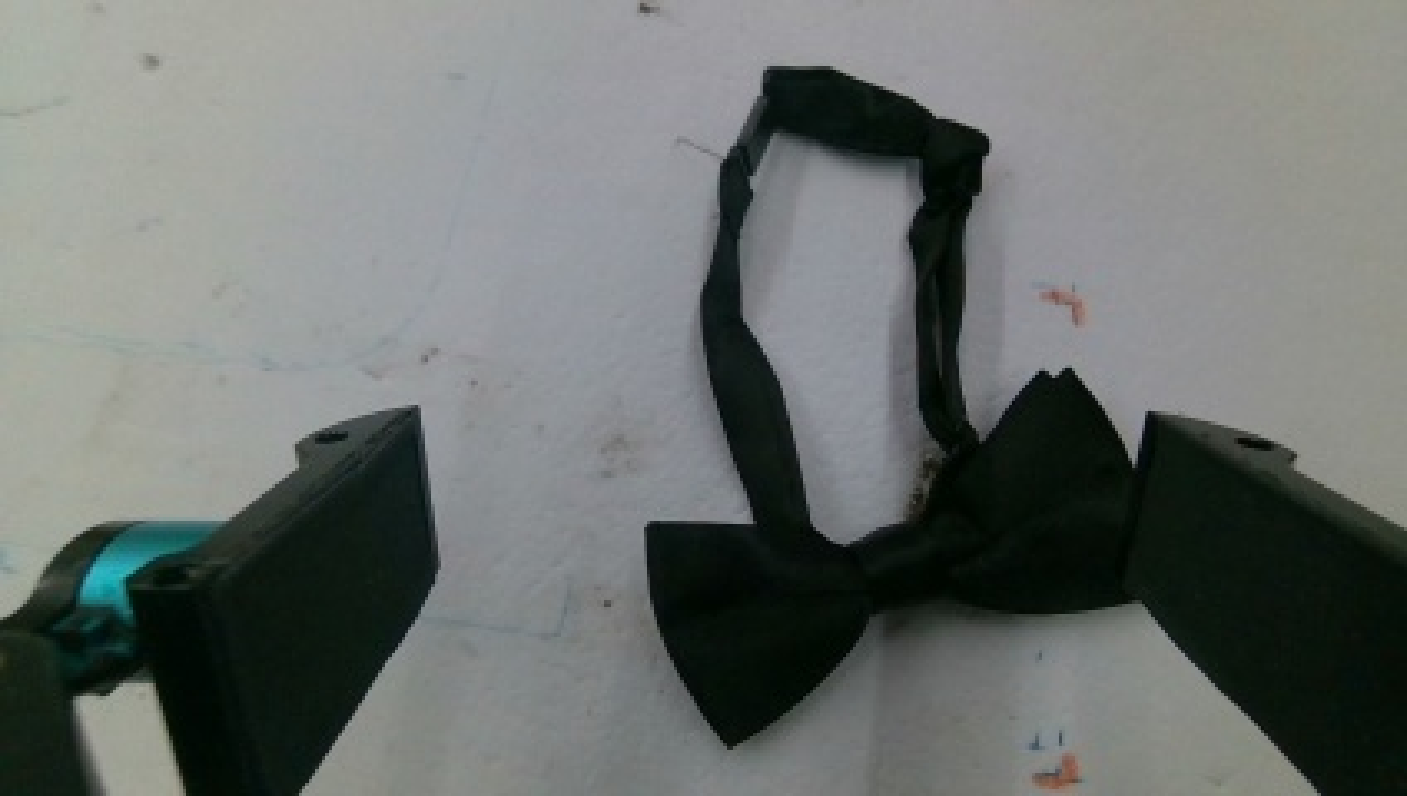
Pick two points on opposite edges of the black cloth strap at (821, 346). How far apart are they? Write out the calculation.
True size ≈ 11.1 cm
Edge pixels: (744, 136), (914, 600)
Size in the image = √((914 - 744)² + (600 - 136)²) = 494 px
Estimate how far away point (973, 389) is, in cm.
16.2
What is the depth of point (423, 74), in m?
0.206
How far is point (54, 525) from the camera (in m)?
0.182
